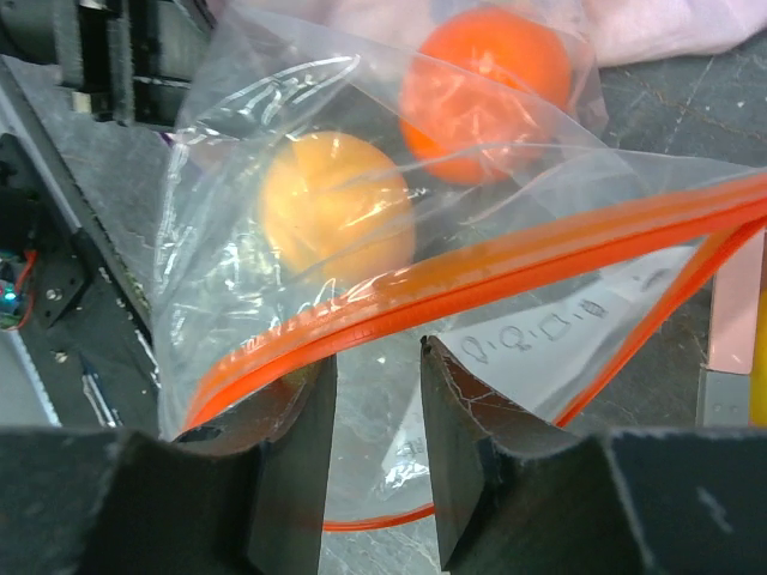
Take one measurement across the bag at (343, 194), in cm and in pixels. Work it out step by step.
Actual size ≈ 25.4 cm
Endpoints: (203, 66), (578, 410)
Size in pixels = √((578 − 203)² + (410 − 66)²) = 509 px
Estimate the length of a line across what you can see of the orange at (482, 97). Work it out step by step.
Actual size ≈ 7.5 cm
Endpoints: (414, 63), (546, 129)
Size in pixels = √((546 − 414)² + (129 − 63)²) = 148 px
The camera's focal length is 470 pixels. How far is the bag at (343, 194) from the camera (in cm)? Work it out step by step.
Depth = focal length × actual size ÷ size in pixels = 470 × 25.4 ÷ 509 = 23.5 cm
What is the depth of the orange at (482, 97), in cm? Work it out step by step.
Depth = focal length × actual size ÷ size in pixels = 470 × 7.5 ÷ 148 = 23.8 cm
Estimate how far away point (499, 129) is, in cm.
22.7
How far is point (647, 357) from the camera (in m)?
0.223
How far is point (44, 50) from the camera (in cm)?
22.5
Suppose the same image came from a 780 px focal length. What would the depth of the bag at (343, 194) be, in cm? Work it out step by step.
Depth = focal length × actual size ÷ size in pixels = 780 × 25.4 ÷ 509 = 38.9 cm
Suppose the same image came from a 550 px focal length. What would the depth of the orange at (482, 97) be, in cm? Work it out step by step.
Depth = focal length × actual size ÷ size in pixels = 550 × 7.5 ÷ 148 = 27.9 cm
